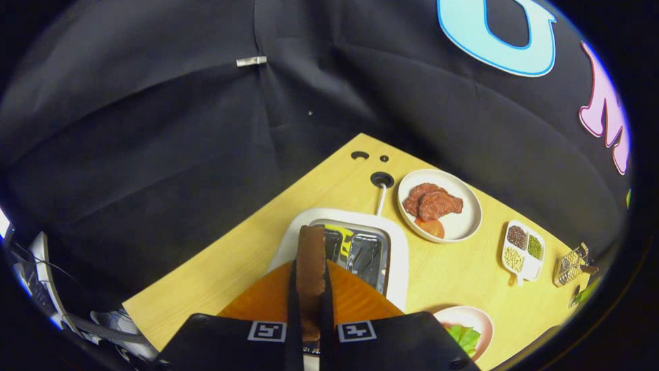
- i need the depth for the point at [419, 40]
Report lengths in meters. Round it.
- Approx. 0.37 m.
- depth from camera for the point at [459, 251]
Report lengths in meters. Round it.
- Approx. 0.36 m.
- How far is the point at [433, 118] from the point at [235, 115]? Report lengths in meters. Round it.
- Approx. 0.59 m.
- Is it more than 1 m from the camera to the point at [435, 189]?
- Nope.
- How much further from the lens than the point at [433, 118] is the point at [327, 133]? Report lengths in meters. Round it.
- Approx. 0.28 m.
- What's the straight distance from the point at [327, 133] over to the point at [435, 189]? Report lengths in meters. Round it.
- Approx. 0.46 m.
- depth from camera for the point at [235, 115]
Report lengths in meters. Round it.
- Approx. 0.64 m.
